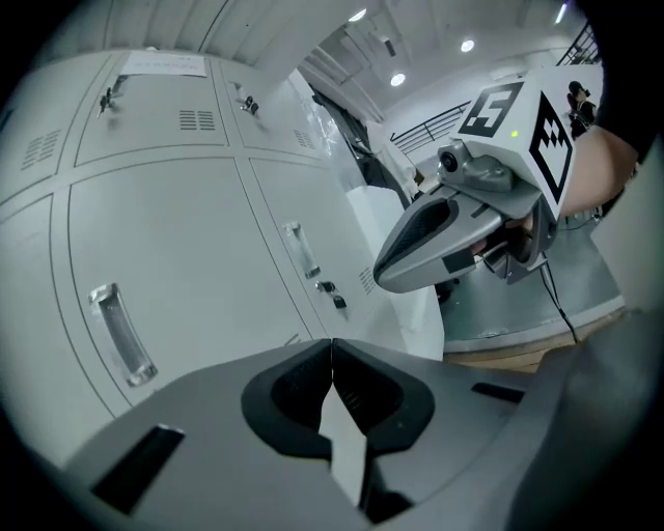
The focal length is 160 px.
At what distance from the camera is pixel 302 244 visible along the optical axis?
0.291 m

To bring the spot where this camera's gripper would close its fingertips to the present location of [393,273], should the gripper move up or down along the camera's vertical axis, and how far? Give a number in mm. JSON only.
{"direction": "up", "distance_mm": 43}

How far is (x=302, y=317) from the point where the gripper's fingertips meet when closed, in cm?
15.8

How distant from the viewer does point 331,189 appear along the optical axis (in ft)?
1.353

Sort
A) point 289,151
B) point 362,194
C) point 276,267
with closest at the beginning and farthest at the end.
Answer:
1. point 276,267
2. point 289,151
3. point 362,194

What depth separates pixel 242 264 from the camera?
0.200 meters

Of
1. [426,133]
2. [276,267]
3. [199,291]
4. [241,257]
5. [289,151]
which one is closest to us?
[199,291]

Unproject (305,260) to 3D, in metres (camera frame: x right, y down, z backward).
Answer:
(-0.046, 0.001, -0.288)

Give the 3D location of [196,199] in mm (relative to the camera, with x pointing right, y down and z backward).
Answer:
(-180, -82, -166)

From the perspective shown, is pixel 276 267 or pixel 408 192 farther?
pixel 408 192

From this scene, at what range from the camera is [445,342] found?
2.984 ft

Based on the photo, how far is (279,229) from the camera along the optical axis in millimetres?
261

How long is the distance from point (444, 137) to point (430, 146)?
601mm

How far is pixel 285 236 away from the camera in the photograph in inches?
10.51

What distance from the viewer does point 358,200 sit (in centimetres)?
46.4

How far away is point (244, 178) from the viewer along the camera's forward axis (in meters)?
0.227

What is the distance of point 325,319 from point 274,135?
1.388 ft

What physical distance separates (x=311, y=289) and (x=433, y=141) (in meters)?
6.421

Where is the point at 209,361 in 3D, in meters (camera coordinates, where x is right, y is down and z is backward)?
(-0.142, 0.118, -0.138)

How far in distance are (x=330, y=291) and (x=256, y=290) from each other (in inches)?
5.25

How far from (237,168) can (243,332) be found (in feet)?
0.841

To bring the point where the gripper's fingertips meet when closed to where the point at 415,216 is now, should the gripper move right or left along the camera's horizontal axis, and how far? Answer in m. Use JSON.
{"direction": "right", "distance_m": 0.071}

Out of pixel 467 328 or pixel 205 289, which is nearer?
pixel 205 289

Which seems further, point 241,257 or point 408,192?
point 408,192

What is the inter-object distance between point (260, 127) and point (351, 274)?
0.409 m

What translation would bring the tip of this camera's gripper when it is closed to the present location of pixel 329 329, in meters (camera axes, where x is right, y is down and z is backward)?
(-0.010, 0.080, -0.179)

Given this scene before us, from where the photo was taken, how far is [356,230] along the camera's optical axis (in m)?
0.455
